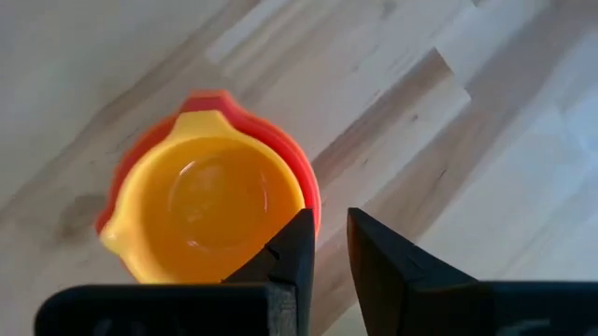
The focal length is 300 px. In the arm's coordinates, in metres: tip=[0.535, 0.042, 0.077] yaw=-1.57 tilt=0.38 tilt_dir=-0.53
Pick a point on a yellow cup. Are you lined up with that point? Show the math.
Yellow cup: at (214, 207)
Going straight down, the gripper lands at: (297, 195)
Offset right in the image ≈ -0.046 m
Offset up in the image ≈ -0.002 m
Image right, in the arm's axes = (cos(yaw), sin(yaw)) = (cos(-1.57), sin(-1.57)) = (0.001, -1.000)
Image up, in the arm's axes = (-sin(yaw), cos(yaw)) = (1.000, 0.001)
Move = offset right × image right + offset up × image up = -0.046 × (0.001, -1.000) + (-0.002) × (1.000, 0.001) = (-0.002, 0.046) m
Goal = tip + move = (0.535, 0.042) + (-0.002, 0.046) = (0.533, 0.088) m
Length of the move = √((-0.002)² + 0.046²) = 0.046 m
Lined up (within 0.02 m)? 0.046 ≥ 0.02, so no
